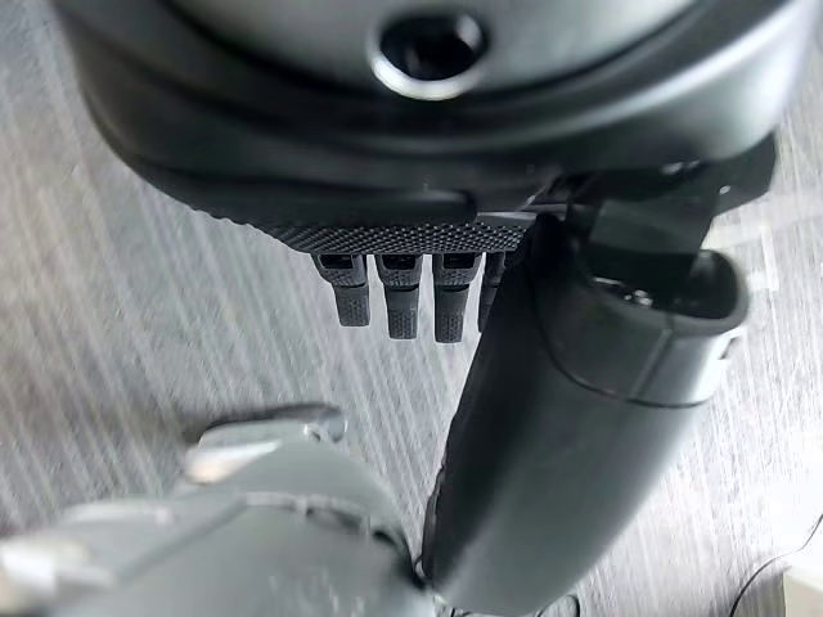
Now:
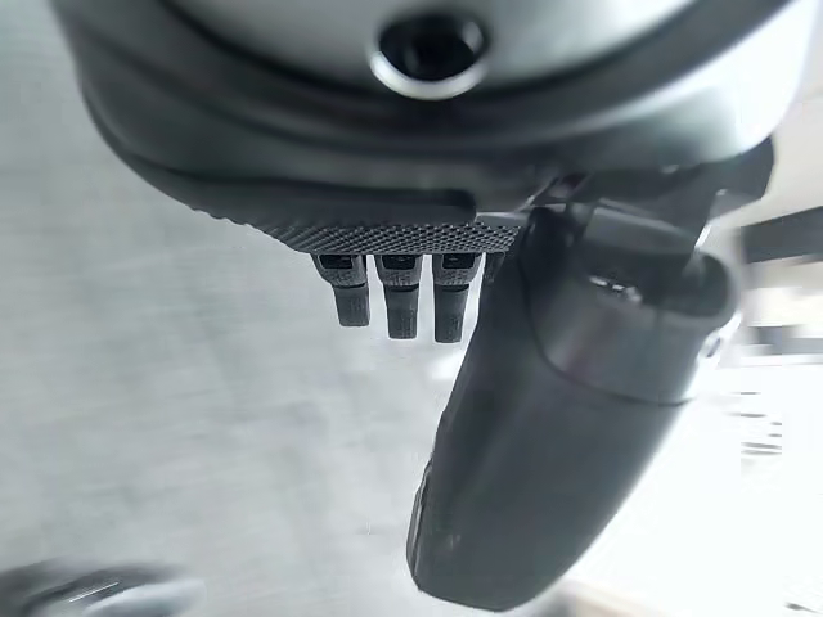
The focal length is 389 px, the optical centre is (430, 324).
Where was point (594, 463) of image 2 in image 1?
on the gripper
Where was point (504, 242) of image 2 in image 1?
on the gripper
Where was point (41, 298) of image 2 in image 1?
hidden
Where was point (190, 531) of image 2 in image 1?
hidden
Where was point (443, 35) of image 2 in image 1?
on the gripper
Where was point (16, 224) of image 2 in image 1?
hidden
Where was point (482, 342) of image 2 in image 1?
on the gripper
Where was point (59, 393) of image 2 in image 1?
hidden
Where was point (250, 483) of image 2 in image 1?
hidden
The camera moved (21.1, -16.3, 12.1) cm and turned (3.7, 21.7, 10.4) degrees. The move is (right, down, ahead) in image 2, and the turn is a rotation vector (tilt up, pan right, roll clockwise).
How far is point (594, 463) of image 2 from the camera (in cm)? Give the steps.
Same point in image 1: it moves with the camera, so can't triangulate
Estimated depth ≈ 6.1 cm
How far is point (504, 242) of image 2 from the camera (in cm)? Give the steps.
Same point in image 1: it moves with the camera, so can't triangulate
Estimated depth ≈ 7.3 cm
